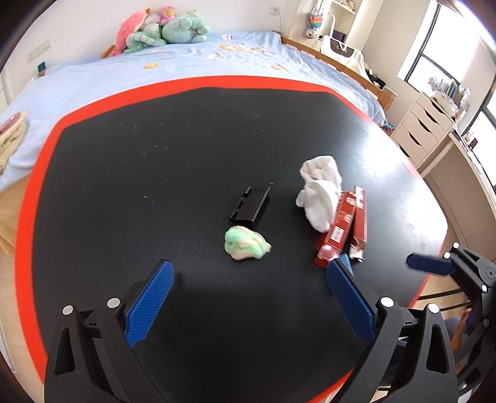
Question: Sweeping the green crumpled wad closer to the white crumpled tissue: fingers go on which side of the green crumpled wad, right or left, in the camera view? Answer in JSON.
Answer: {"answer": "left"}

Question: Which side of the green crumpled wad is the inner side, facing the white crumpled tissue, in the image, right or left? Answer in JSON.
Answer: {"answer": "right"}

